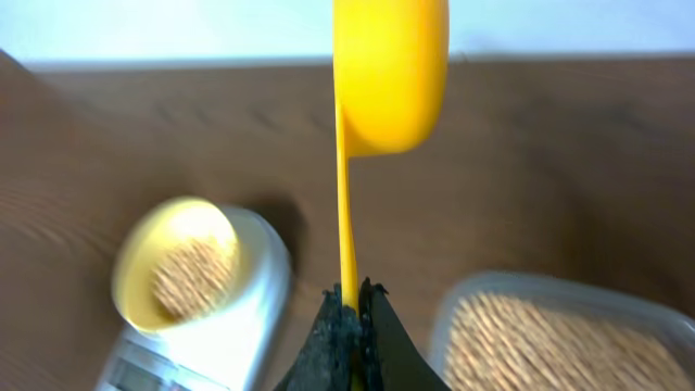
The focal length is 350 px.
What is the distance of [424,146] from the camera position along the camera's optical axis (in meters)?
0.395

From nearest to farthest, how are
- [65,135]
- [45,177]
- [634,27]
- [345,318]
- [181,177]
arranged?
[345,318] < [634,27] < [181,177] < [45,177] < [65,135]

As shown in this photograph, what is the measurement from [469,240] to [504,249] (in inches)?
1.21

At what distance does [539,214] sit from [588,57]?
0.676ft

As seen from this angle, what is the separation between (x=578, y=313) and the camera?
22.7 cm

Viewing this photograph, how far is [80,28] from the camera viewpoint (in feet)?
2.032

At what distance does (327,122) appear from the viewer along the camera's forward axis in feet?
1.486

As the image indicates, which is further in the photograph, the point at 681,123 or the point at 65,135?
the point at 65,135

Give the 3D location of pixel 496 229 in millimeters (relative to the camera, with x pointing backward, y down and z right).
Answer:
(-329, 34, 143)

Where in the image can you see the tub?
(565, 337)

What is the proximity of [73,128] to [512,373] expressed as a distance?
73.8 centimetres

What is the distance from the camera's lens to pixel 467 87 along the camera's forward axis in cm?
41.7

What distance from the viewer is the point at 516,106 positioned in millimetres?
386

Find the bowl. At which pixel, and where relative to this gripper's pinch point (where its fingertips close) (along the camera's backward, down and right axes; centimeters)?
[179,266], offset (-24.8, 3.7, -16.0)

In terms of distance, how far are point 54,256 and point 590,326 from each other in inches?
23.85

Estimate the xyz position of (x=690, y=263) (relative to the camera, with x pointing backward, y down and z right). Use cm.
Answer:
(-27.6, 5.5, 27.3)

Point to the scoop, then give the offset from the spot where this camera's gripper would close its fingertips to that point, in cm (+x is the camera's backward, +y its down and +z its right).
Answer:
(386, 76), offset (-1.5, -7.1, 1.3)

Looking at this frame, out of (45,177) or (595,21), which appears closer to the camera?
(595,21)

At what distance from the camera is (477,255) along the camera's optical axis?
323mm

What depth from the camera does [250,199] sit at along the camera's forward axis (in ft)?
1.402
